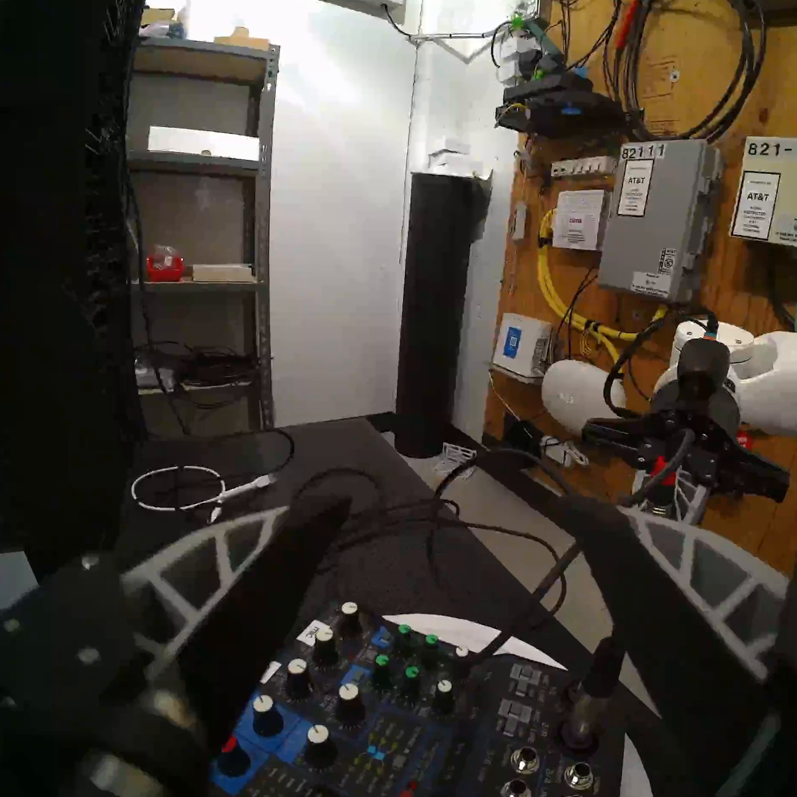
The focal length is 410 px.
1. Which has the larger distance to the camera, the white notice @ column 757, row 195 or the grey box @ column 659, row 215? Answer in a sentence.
Between the white notice @ column 757, row 195 and the grey box @ column 659, row 215, the object deeper in the scene is the grey box.
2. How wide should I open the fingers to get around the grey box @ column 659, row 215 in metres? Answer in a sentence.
The width across the grey box @ column 659, row 215 works out to 0.257 metres.
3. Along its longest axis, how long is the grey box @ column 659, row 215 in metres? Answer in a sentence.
Physically, the grey box @ column 659, row 215 is about 0.362 metres in length.
